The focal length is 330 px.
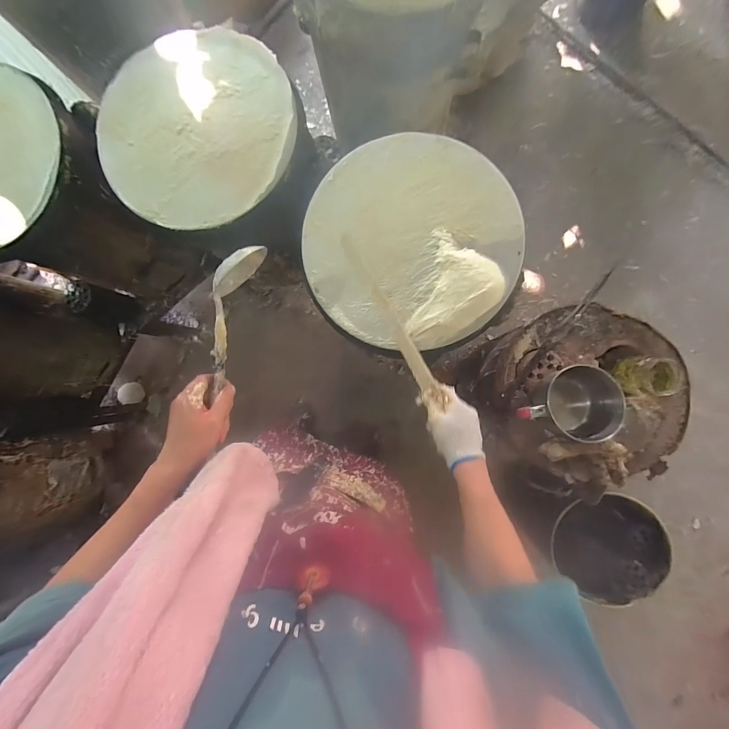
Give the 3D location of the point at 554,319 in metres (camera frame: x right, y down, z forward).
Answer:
(0.403, -0.095, 0.702)

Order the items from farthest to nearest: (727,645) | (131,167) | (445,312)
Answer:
1. (727,645)
2. (131,167)
3. (445,312)

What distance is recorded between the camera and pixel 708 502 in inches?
50.62

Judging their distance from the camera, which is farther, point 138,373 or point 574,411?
point 138,373

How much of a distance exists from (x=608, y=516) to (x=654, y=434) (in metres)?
0.322

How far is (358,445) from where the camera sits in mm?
1301

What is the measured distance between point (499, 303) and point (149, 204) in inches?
26.47

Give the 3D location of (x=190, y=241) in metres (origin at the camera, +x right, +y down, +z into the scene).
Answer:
(-0.520, -0.369, 0.991)

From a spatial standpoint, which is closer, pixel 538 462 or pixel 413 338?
pixel 413 338

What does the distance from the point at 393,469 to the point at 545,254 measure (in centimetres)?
104.6

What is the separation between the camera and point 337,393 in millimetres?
1336

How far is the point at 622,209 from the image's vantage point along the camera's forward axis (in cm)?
131.2

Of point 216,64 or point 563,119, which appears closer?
point 216,64

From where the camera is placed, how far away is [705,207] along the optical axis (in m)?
1.290

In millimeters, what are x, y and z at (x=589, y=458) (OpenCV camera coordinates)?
(426, 177, 628)

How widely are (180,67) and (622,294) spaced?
5.152 feet

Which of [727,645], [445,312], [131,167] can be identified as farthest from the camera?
[727,645]

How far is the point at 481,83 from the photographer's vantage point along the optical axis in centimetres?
133.5

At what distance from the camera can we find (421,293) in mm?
584

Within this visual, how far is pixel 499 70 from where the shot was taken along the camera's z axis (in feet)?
4.273

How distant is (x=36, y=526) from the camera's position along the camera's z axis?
948 millimetres

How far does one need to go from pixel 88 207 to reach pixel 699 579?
226.6 centimetres

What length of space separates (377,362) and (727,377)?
51.85 inches
